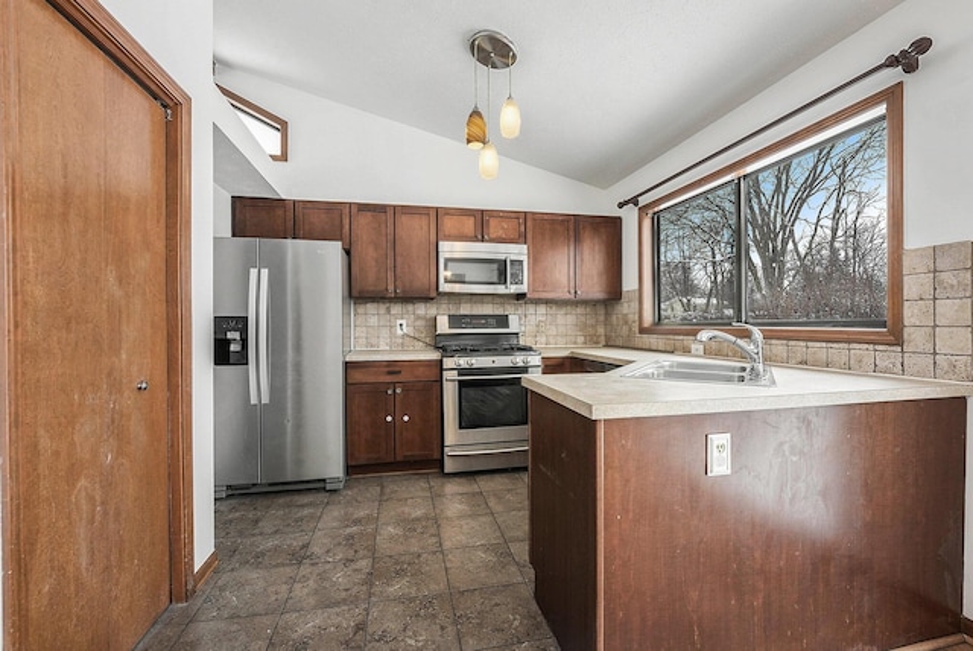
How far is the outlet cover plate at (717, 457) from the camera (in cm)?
124.8
